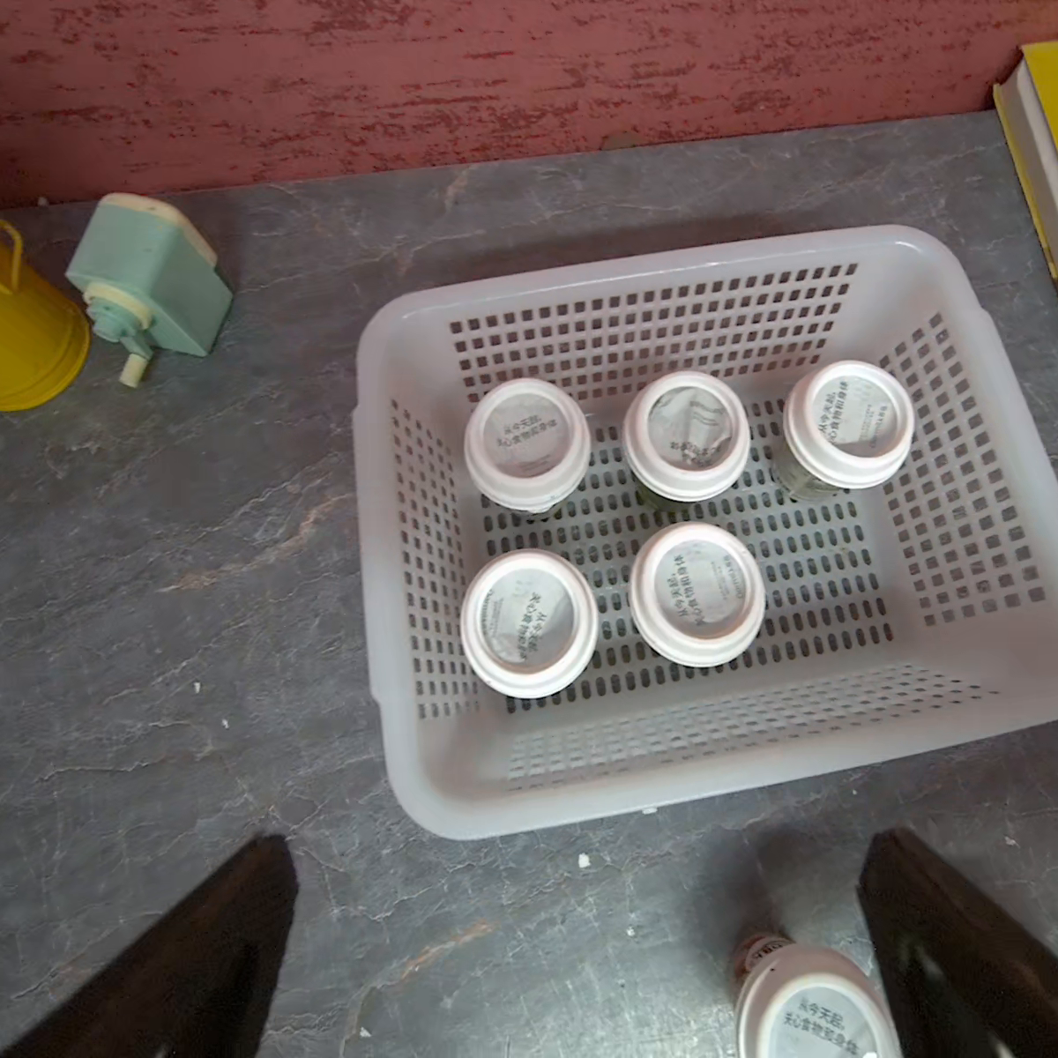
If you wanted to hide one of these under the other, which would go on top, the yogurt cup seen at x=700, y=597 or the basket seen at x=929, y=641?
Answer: the basket
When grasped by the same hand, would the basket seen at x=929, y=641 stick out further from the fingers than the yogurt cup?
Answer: yes
